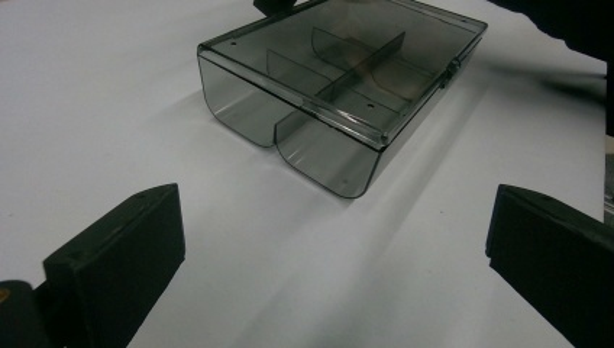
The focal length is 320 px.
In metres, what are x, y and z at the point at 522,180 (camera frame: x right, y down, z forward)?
(0.145, 0.004, 0.211)

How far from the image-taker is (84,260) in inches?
2.17

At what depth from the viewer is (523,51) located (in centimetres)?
35.4

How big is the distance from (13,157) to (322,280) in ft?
0.611

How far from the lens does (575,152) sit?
0.239 meters

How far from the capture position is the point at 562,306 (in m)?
0.067

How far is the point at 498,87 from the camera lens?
0.963 ft

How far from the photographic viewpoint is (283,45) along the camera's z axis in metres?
0.216

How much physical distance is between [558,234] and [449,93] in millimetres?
236

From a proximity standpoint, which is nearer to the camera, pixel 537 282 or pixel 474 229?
pixel 537 282

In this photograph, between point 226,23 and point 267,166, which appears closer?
point 267,166

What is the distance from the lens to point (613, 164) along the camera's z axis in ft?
0.777

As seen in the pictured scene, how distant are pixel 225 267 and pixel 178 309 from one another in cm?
2.6

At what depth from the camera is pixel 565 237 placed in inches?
2.57

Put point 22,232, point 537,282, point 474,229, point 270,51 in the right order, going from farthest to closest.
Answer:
point 270,51 → point 474,229 → point 22,232 → point 537,282

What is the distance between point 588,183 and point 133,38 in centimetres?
37.9

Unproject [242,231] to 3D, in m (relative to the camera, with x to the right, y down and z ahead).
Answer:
(-0.033, 0.029, 0.162)
